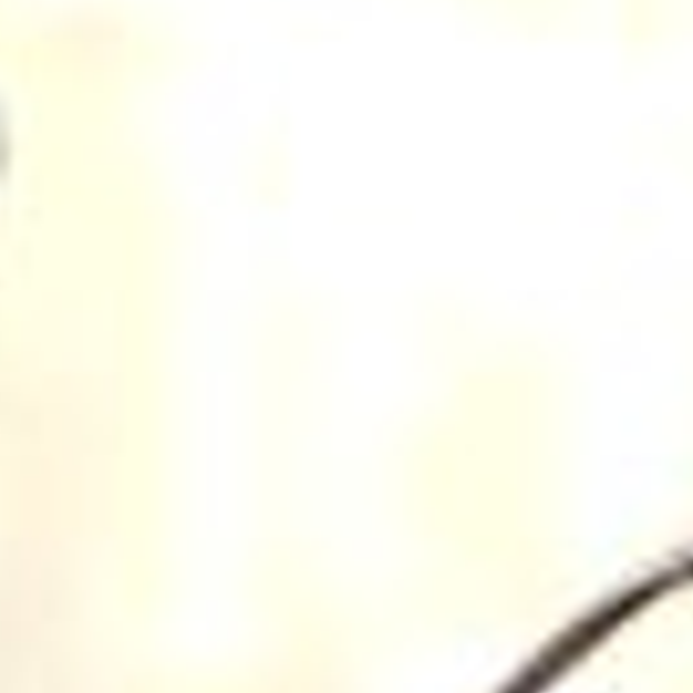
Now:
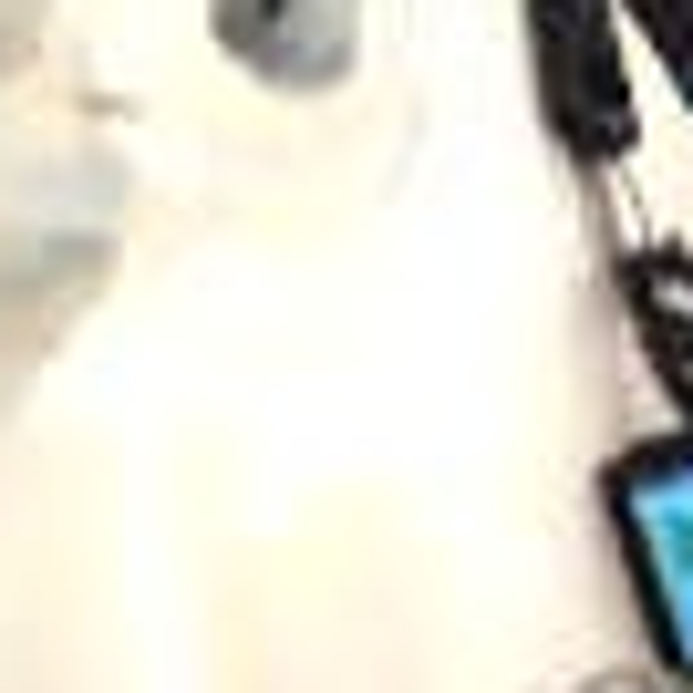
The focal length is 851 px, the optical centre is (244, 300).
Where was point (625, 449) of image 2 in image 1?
out of view
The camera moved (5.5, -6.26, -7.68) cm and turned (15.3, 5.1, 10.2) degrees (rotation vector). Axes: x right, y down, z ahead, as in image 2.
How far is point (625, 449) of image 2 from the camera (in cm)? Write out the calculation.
Match in image 1: out of view, so can't triangulate
Depth ≈ 39.7 cm
